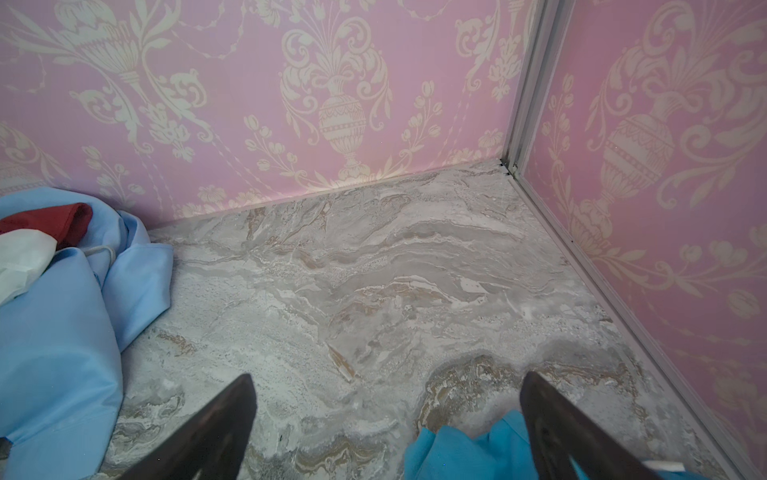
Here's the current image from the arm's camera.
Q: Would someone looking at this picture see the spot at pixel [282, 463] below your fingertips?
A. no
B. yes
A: B. yes
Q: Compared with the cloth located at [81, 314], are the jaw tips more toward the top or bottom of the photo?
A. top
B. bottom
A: B. bottom
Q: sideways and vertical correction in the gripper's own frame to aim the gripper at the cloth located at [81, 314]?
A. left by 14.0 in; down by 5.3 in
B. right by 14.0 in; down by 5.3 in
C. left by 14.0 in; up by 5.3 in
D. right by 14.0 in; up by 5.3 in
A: A. left by 14.0 in; down by 5.3 in
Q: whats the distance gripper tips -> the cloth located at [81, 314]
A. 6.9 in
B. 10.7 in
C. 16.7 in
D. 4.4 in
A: C. 16.7 in
